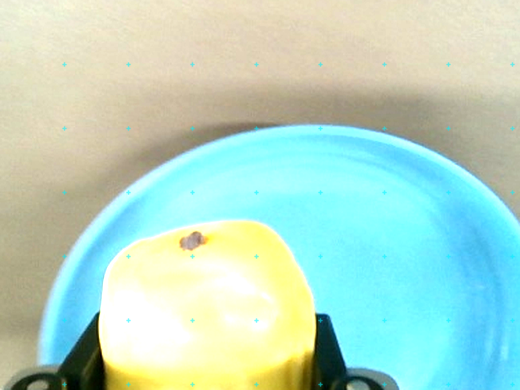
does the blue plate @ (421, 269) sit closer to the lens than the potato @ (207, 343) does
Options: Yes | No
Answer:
No
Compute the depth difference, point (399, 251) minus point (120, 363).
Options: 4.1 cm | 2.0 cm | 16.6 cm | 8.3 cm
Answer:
8.3 cm
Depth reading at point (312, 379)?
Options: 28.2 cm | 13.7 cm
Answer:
13.7 cm
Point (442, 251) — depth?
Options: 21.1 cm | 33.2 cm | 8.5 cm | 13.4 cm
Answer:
21.1 cm
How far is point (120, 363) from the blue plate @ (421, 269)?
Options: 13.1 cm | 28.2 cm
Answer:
13.1 cm
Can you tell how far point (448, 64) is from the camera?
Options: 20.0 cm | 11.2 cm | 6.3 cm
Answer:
20.0 cm
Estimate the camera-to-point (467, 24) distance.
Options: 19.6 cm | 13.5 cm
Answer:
19.6 cm
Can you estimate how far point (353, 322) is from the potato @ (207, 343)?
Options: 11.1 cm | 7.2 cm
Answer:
11.1 cm
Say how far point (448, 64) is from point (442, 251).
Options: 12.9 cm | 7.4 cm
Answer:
7.4 cm
